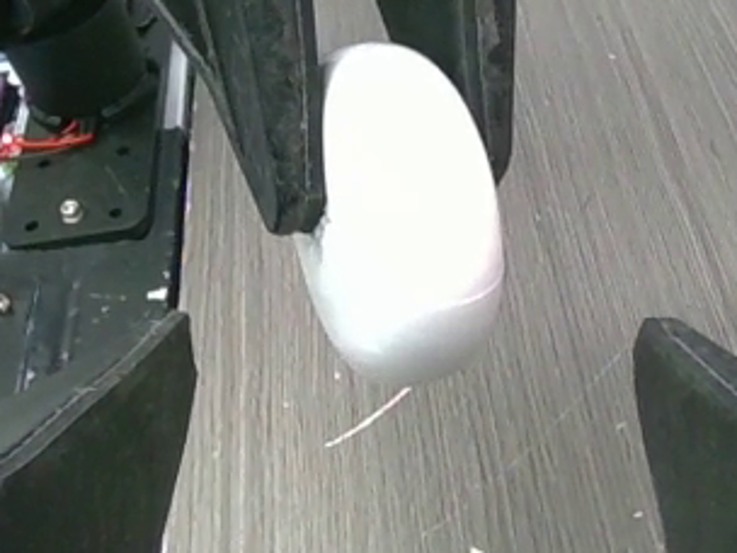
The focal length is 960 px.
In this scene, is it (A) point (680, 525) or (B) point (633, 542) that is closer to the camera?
(A) point (680, 525)

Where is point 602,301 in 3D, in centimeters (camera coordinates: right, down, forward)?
(9.6, 1.0, 38.6)

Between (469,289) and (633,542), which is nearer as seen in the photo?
(469,289)

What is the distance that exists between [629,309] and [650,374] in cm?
25.2

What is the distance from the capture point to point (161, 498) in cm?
13.9

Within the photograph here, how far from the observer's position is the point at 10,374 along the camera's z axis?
0.410 metres

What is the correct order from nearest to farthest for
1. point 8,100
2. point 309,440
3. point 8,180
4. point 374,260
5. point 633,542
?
point 374,260
point 633,542
point 309,440
point 8,180
point 8,100

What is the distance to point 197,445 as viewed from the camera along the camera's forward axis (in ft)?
1.248

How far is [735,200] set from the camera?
1.327ft

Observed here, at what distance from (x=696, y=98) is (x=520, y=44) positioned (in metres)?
0.095

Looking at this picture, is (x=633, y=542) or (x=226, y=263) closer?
(x=633, y=542)

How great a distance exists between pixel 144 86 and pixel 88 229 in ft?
0.280

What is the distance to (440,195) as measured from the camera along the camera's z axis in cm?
11.8

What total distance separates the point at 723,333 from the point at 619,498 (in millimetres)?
81

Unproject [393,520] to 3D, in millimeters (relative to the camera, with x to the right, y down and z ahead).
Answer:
(10, 88, 349)

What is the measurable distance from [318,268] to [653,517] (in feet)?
0.801

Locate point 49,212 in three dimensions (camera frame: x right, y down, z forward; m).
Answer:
(-0.149, -0.031, 0.455)

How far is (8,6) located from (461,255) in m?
0.345

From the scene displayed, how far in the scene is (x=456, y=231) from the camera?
118mm

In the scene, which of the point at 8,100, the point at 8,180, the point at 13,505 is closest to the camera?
the point at 13,505

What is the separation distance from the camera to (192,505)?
0.366 meters

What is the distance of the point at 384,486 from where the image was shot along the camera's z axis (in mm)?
357

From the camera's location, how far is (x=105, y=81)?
46.6 centimetres
